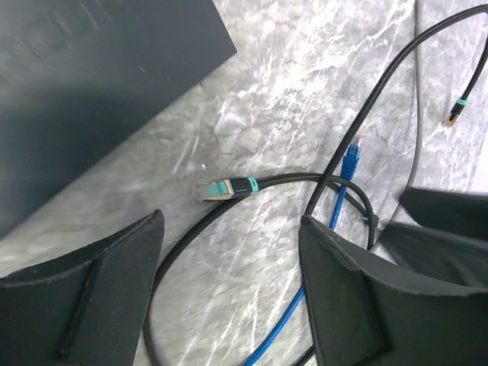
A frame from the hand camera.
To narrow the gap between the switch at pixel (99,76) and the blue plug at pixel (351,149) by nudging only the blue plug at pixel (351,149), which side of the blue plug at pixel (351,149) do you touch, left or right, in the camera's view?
Right

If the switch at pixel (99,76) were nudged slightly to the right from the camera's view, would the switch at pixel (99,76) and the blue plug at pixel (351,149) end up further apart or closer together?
Closer together

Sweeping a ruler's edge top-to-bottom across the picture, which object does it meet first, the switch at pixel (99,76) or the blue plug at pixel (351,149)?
The switch

